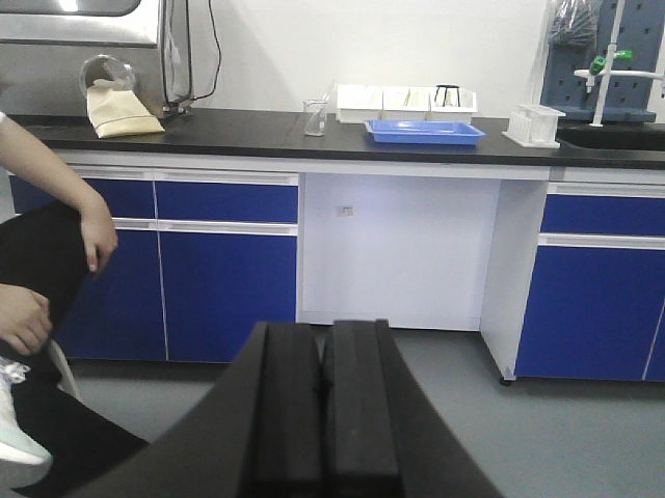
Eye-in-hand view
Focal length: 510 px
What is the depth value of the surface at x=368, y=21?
The distance between the camera and the surface at x=368, y=21 comes out to 1.91 m.
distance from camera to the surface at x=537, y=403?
Seen from the camera, the surface at x=537, y=403 lies at a depth of 1.58 m.
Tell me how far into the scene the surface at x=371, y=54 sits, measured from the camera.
The estimated depth of the surface at x=371, y=54 from the camera is 1.95 m.
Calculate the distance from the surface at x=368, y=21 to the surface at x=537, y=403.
distance from the surface at x=368, y=21 to the surface at x=537, y=403 is roughly 1.43 m
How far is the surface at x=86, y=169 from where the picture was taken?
The scene depth at the surface at x=86, y=169 is 1.38 m.
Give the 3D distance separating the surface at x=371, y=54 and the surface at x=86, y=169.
The real-world distance between the surface at x=371, y=54 and the surface at x=86, y=169 is approximately 1.12 m.
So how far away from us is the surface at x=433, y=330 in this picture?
The distance between the lens and the surface at x=433, y=330 is 1.95 m.
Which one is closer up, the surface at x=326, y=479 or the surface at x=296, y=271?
For the surface at x=326, y=479 versus the surface at x=296, y=271, closer to the camera is the surface at x=326, y=479.
